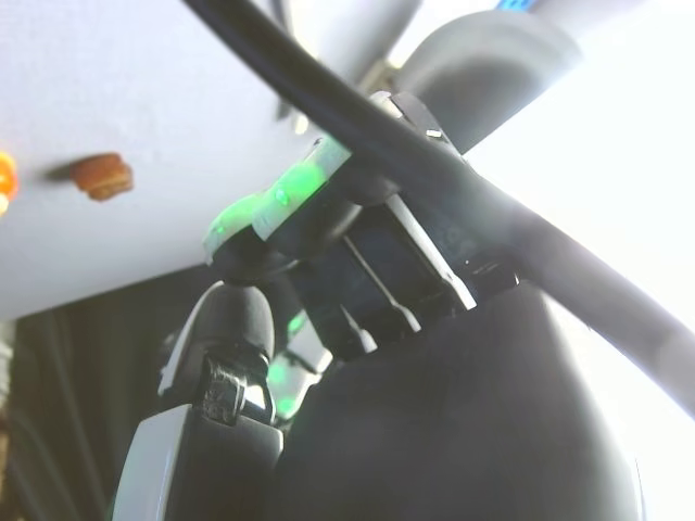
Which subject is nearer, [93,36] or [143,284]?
[93,36]

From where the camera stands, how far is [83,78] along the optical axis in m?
0.23

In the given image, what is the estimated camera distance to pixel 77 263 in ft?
1.59

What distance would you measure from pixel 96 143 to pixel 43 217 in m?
0.12

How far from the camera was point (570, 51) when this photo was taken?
34.1 cm

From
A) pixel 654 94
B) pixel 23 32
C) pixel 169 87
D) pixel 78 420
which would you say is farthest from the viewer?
pixel 78 420

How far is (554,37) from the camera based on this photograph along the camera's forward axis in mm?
341

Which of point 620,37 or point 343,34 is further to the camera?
point 620,37

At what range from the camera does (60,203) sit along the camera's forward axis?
1.136 feet

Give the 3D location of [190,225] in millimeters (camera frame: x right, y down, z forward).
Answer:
(-282, -72, 561)

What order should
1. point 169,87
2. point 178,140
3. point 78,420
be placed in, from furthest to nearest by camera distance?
point 78,420, point 178,140, point 169,87

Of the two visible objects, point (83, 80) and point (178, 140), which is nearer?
point (83, 80)

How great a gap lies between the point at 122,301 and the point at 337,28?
664 mm

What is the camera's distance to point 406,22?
35.2cm

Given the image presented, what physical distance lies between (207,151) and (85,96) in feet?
0.48

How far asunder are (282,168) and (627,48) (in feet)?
1.52

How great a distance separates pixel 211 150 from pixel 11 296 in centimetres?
36.9

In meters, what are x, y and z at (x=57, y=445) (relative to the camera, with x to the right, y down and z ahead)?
(-0.569, 0.321, 0.628)

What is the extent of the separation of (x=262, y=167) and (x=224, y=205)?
0.10 meters

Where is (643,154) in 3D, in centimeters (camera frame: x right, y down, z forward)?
(37.1, -15.6, 46.8)

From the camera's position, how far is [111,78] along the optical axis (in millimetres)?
247

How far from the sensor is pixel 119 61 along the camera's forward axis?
0.24 metres

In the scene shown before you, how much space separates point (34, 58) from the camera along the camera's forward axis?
205mm
